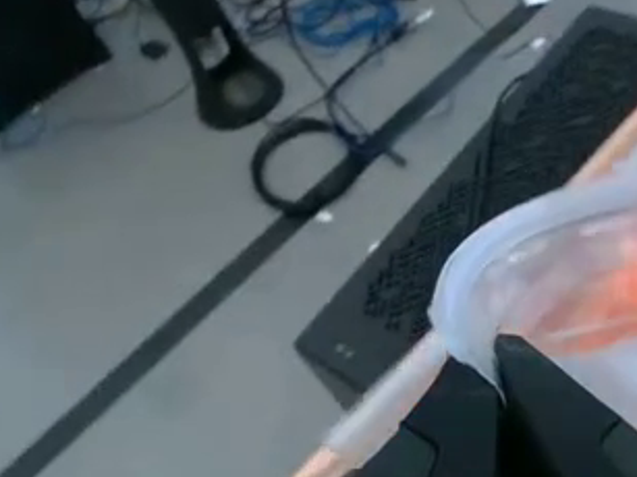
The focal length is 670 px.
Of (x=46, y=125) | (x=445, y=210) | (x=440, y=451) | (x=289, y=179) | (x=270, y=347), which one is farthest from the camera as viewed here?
(x=46, y=125)

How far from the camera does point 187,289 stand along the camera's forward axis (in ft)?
5.913

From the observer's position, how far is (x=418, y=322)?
2.315ft

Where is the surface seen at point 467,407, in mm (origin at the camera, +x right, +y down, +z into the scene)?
(17, 19, 75)

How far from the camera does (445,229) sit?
76.3cm

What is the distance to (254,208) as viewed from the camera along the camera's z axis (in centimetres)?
188.8

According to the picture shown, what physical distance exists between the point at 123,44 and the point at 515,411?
2727 mm

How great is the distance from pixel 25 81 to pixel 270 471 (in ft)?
5.359

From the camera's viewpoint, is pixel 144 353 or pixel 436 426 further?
pixel 144 353

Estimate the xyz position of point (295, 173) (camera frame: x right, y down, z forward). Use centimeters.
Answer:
(-5.3, -18.0, 190.9)

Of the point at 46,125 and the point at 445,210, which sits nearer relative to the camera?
the point at 445,210

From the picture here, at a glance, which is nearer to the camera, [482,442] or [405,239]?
[482,442]

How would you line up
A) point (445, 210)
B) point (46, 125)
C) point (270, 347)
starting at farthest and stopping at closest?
point (46, 125) > point (270, 347) > point (445, 210)

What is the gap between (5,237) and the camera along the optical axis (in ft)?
7.121

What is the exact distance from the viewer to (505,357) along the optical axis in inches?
3.58

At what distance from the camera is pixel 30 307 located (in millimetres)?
1957

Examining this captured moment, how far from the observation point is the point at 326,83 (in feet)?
6.752

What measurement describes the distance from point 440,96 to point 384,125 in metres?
0.184

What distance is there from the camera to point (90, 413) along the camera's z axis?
5.508ft

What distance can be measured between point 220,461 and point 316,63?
1221 millimetres

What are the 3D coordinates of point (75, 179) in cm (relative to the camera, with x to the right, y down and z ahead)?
(-72.8, -18.0, 222.4)

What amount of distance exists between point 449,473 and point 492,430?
0.038ft

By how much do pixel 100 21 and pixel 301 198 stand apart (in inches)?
50.56
